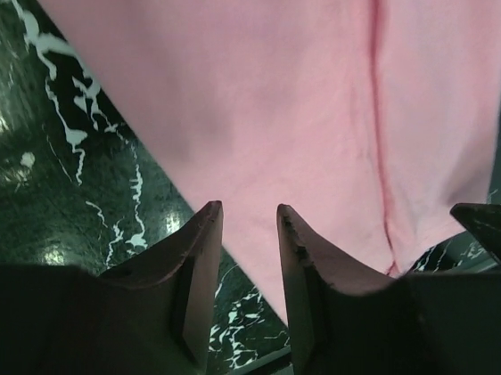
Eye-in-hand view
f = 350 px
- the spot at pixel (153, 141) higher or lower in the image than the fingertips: higher
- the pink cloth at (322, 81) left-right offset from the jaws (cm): right 3.8
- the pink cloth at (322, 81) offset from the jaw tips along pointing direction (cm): 7.3
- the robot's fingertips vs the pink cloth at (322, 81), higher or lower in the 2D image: lower
